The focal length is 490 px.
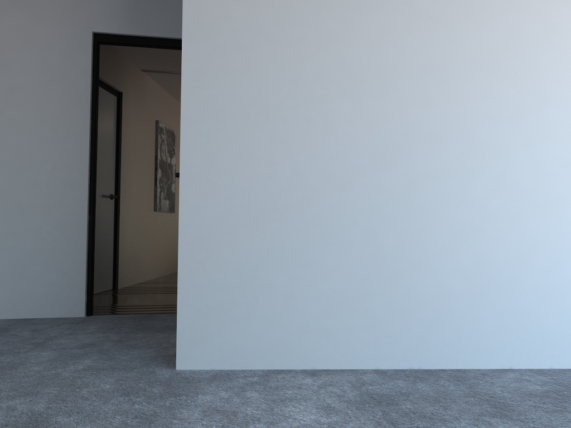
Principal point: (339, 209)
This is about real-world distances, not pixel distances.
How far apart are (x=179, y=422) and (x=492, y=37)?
211 cm

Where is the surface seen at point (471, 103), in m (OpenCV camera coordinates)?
(0.63, -0.50, 2.33)

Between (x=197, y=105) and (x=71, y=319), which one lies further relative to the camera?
(x=71, y=319)

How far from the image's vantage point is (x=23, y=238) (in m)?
3.48

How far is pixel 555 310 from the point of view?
2.30 m

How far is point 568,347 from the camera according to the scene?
7.53 ft

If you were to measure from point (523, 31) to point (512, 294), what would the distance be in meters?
1.25

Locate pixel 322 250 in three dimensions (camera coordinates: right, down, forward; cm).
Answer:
(-8, 19, 228)

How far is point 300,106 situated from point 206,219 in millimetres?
689

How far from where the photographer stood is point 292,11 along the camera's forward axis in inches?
91.2

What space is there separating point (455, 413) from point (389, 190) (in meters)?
1.00

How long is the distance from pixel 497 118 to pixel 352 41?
2.55ft

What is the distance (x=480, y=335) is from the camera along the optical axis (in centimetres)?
228

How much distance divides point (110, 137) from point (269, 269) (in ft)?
11.8

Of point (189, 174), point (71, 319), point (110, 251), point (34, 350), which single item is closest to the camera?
point (189, 174)

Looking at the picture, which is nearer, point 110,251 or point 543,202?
point 543,202

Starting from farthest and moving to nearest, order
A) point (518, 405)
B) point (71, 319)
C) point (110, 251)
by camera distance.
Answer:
1. point (110, 251)
2. point (71, 319)
3. point (518, 405)

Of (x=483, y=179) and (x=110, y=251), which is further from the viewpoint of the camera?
(x=110, y=251)

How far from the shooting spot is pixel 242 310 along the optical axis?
225cm

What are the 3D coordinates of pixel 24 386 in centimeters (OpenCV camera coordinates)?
(-128, 72, 199)

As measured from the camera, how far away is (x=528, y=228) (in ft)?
7.58

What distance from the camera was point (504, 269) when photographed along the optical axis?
230 centimetres

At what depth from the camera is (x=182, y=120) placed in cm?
228
